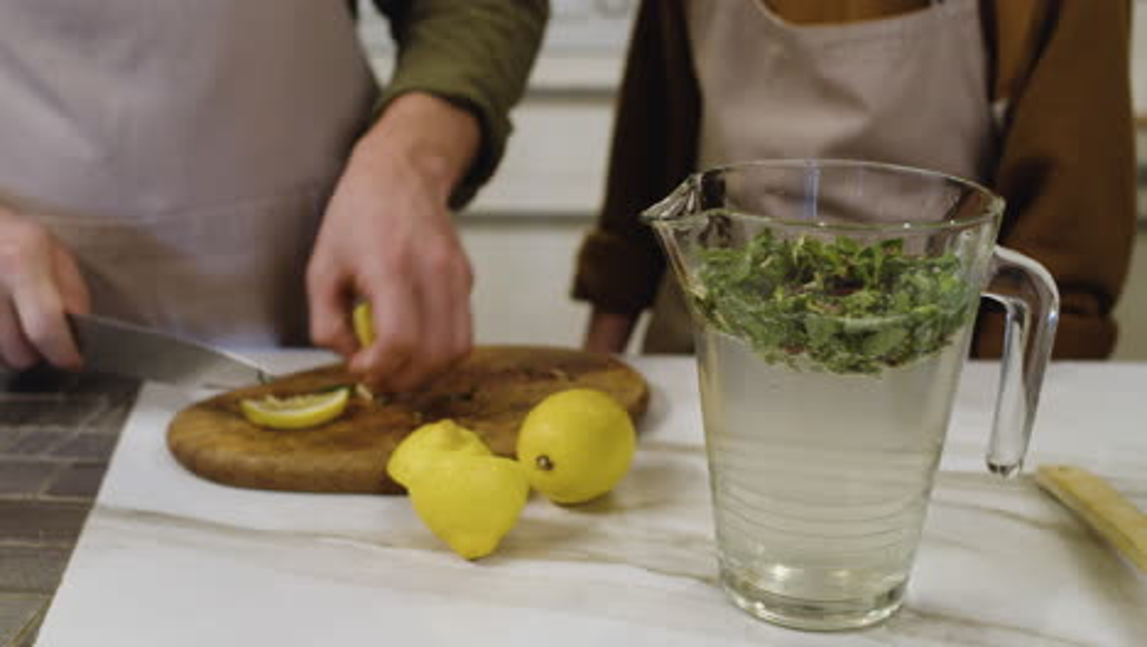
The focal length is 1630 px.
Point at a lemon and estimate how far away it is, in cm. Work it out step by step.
Location: (471, 501)
Edges: (412, 503), (528, 496)
Size in the image = √((528 - 412)² + (503 - 496)²) = 116 px
Real size ≈ 6.0 cm
Depth = focal length × real size / size in the image = 1630 × 6.0 / 116 = 84.3 cm
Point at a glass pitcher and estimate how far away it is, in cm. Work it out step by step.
Location: (839, 366)
Edges: (814, 626), (859, 165)
Size in the image = √((859 - 814)² + (626 - 165)²) = 463 px
Real size ≈ 21.8 cm
Depth = focal length × real size / size in the image = 1630 × 21.8 / 463 = 76.7 cm
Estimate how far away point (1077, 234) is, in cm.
120.7
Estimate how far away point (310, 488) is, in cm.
95.7
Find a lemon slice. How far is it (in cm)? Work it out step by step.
Location: (295, 410)
Edges: (243, 415), (349, 398)
Size in the image = √((349 - 243)² + (415 - 398)²) = 107 px
Real size ≈ 6.8 cm
Depth = focal length × real size / size in the image = 1630 × 6.8 / 107 = 103.6 cm
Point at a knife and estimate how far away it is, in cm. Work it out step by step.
Location: (160, 356)
Edges: (72, 332), (268, 381)
Size in the image = √((268 - 72)² + (381 - 332)²) = 202 px
Real size ≈ 13.4 cm
Depth = focal length × real size / size in the image = 1630 × 13.4 / 202 = 108.1 cm
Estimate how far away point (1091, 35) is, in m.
1.180
